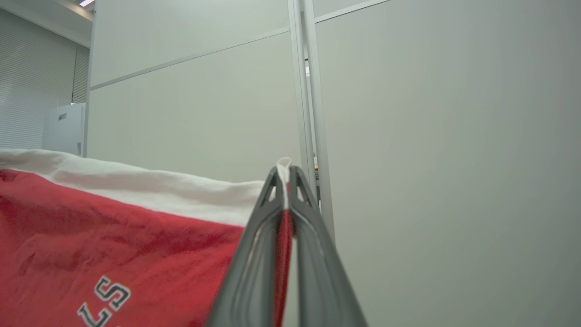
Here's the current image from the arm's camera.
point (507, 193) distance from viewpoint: 0.508 m.
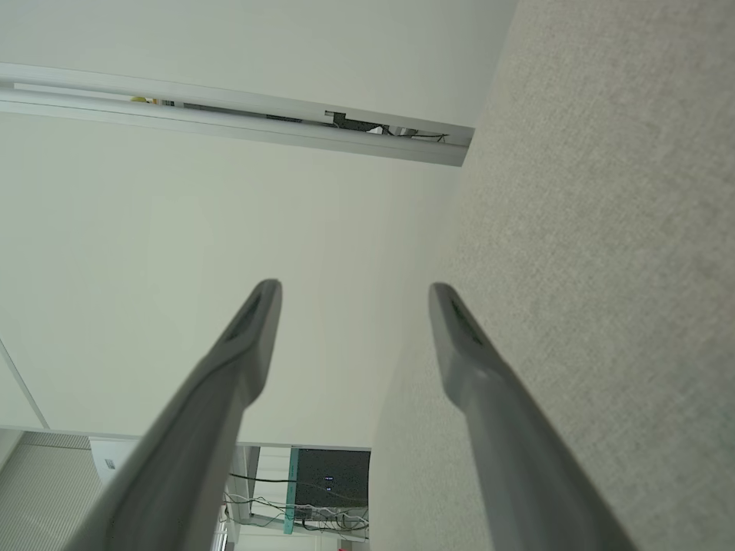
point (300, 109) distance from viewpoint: 0.633 m.
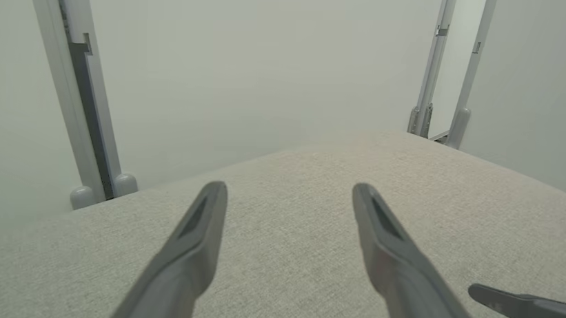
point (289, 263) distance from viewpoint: 0.284 m.
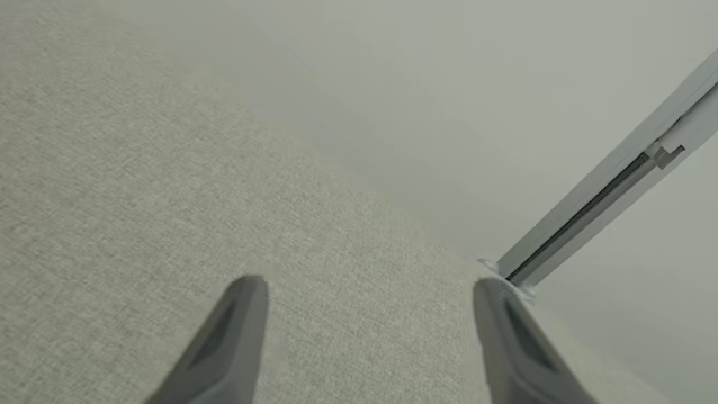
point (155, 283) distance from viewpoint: 0.234 m.
